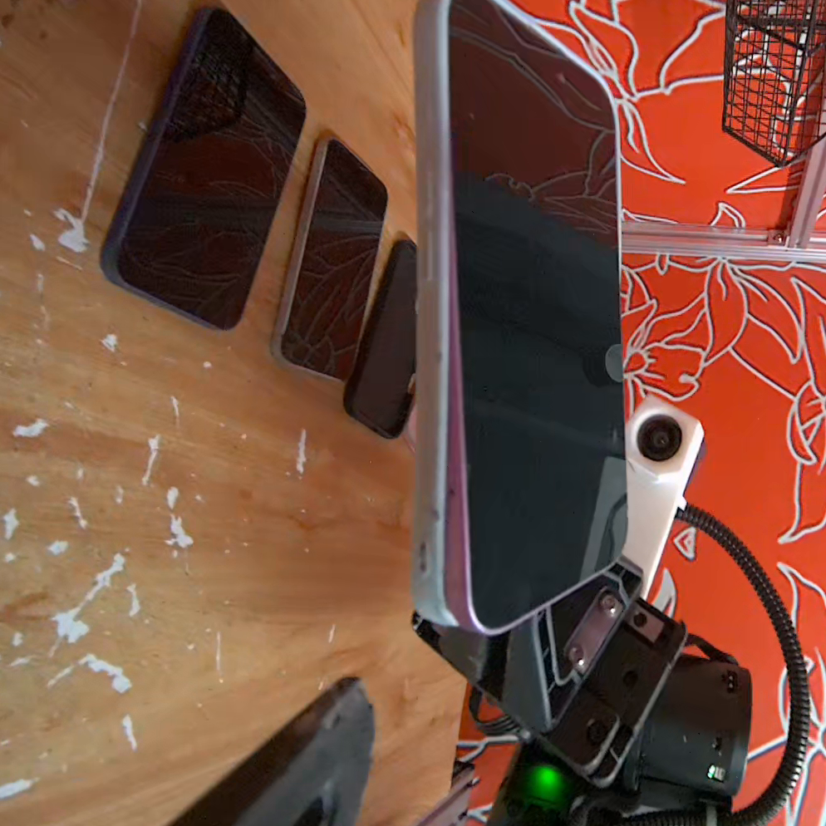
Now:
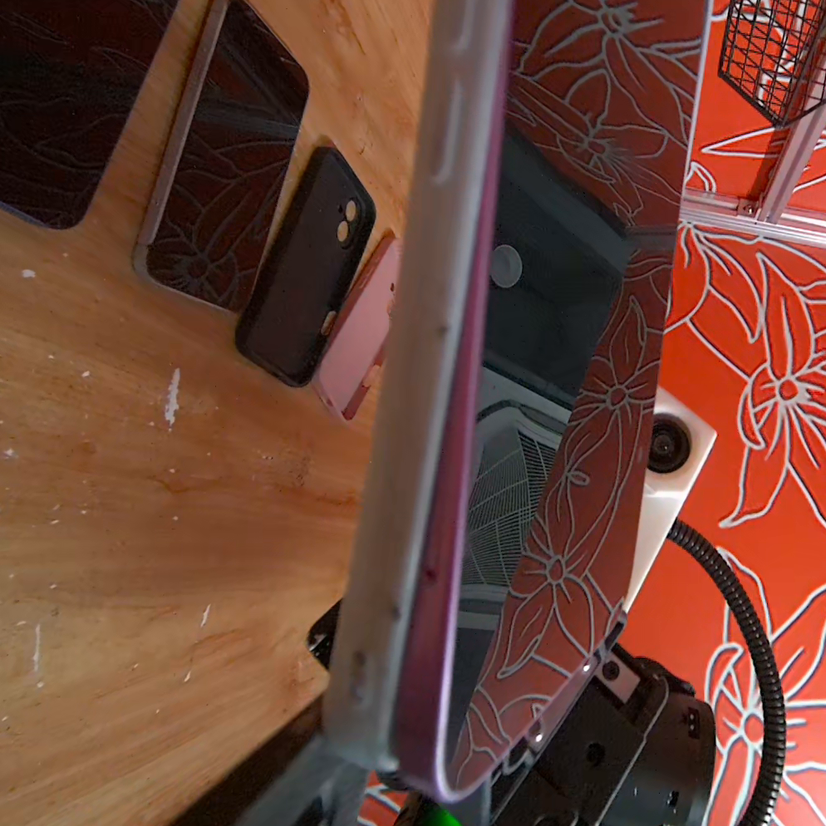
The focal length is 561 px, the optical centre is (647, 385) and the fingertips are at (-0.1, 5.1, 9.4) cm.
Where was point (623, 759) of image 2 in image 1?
[653, 679]
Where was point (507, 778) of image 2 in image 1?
[561, 688]
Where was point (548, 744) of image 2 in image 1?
[592, 668]
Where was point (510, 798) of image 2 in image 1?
[567, 707]
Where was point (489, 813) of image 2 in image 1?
[551, 715]
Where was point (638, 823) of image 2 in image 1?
[690, 768]
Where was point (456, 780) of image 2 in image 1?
[485, 619]
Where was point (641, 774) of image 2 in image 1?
[686, 722]
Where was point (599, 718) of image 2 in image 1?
[632, 653]
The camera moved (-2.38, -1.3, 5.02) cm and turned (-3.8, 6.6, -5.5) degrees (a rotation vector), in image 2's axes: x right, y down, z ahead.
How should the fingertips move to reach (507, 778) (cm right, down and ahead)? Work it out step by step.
Match in image 1: (561, 688)
Lens distortion: small
Corrected for the turn = (561, 688) rotated by (3.8, -6.6, 5.5) degrees = (470, 636)
Disparity in y = 636 - 778 = -142 px
Pixels from centre = 636 - 385 = 251 px
Depth = (focal length * move down - pixels from centre * move ahead) / disparity = (561 * (-1.3) - 251 * 5.02) / (-142) = (-729.3 - 1260.02) / (-142) = -1989.32 / (-142) = 14.0 cm
Right of the camera: about -3.5 cm
Down from the camera: about 9.2 cm
Offset = (right, down, depth) - fingertips = (-3.5, 9.2, 14.0) - (-0.1, 5.1, 9.4) = (-3.4, 4.1, 4.6) cm
Would closing now pinch that exact spot? no
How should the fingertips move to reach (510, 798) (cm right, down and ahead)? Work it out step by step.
Match in image 1: (567, 707)
Lens distortion: small
Corrected for the turn = (567, 707) rotated by (3.8, -6.6, 5.5) degrees = (475, 655)
Disparity in y = 655 - 798 = -143 px
Pixels from centre = 655 - 385 = 270 px
Depth = (focal length * move down - pixels from centre * move ahead) / disparity = (561 * (-1.3) - 270 * 5.02) / (-143) = (-729.3 - 1355.4) / (-143) = -2084.7 / (-143) = 14.6 cm
Right of the camera: about -3.6 cm
Down from the camera: about 10.1 cm
Offset = (right, down, depth) - fingertips = (-3.6, 10.1, 14.6) - (-0.1, 5.1, 9.4) = (-3.5, 5.0, 5.2) cm
Would closing now pinch that exact spot? no
